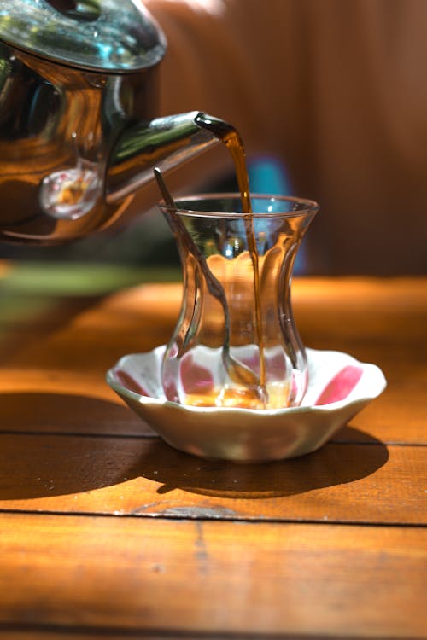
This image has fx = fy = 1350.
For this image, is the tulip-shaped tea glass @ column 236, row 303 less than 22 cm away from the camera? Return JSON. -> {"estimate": false}
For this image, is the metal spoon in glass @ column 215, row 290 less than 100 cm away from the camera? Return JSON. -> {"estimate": true}
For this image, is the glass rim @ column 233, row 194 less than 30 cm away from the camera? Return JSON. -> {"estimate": false}
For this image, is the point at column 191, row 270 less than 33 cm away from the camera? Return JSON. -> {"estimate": false}
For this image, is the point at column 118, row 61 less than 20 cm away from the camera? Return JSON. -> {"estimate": false}
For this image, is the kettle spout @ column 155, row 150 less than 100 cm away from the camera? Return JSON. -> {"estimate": true}
